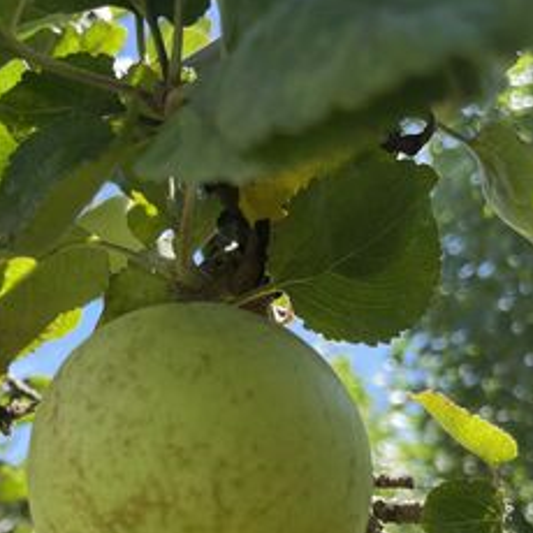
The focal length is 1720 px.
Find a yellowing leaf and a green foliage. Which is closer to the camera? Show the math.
Yellowing leaf: at (469, 429), depth ≈ 43.8 cm
Green foliage: at (360, 251), depth ≈ 39.3 cm
Compare the depths: 39.3 < 43.8
Closer to the camera: green foliage
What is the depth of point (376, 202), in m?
0.386
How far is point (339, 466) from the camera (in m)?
0.357
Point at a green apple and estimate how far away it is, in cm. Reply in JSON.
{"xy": [198, 471], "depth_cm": 34.5}
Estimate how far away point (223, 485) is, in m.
0.345
